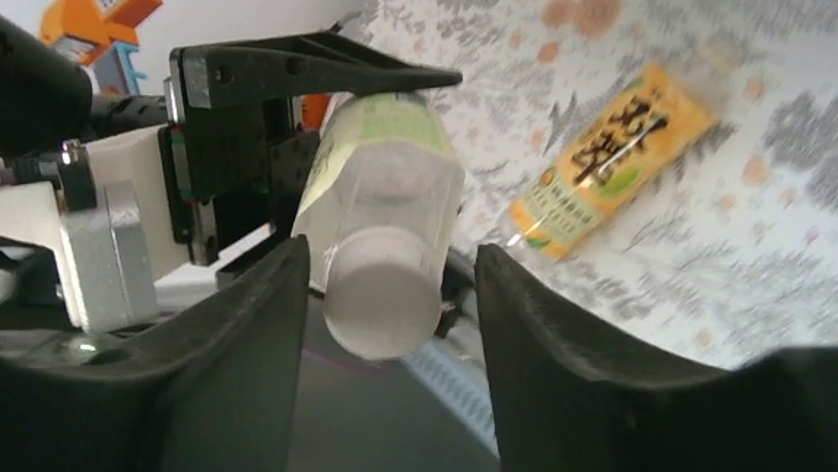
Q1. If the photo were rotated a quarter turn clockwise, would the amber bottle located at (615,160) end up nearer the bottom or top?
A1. bottom

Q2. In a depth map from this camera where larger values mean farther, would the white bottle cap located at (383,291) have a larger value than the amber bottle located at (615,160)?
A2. no

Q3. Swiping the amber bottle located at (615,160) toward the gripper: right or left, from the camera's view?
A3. left

